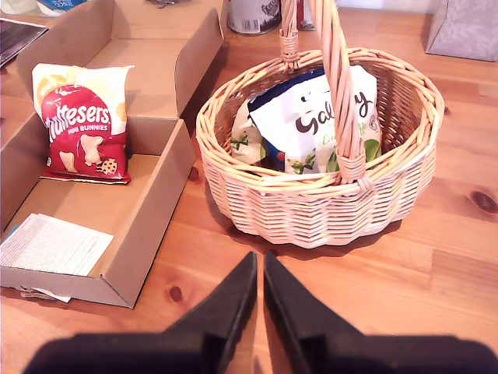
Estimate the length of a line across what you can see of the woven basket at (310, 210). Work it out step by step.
Physical size ~ 22.3 cm
Edge pixels: (250, 233), (385, 53)
Apparent size = sqrt((385 - 250)**2 + (233 - 53)**2) = 225 px
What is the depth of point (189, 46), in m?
0.406
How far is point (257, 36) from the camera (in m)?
0.631
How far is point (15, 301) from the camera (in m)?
0.358
